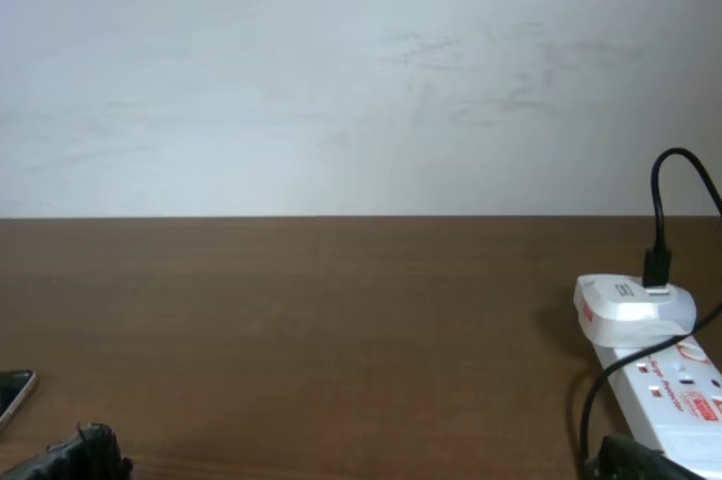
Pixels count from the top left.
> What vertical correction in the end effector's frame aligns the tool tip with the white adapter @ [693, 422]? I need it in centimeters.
12.2 centimetres down
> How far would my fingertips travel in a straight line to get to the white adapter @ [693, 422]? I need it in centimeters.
27.0 centimetres
